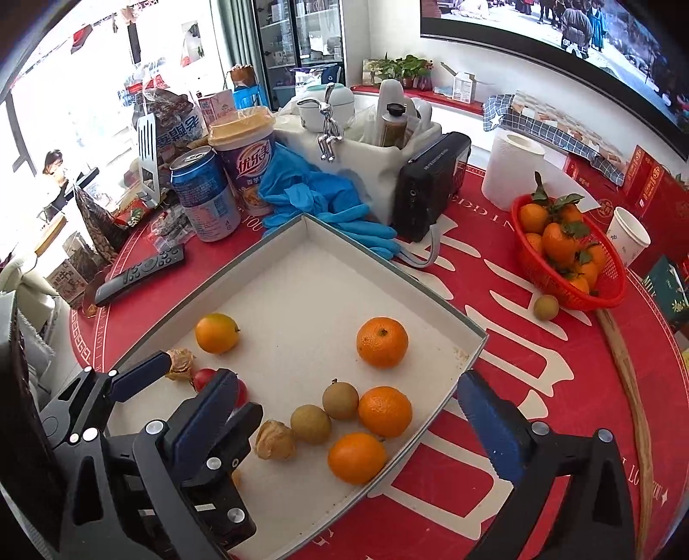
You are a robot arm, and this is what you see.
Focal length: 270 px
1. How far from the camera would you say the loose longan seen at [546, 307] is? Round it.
0.20 m
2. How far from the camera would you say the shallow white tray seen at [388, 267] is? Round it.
0.22 m
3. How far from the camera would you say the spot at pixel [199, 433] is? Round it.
0.07 m
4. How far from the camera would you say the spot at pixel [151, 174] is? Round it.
0.28 m
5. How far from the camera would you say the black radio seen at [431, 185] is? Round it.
0.22 m
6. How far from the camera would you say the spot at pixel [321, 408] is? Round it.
0.18 m
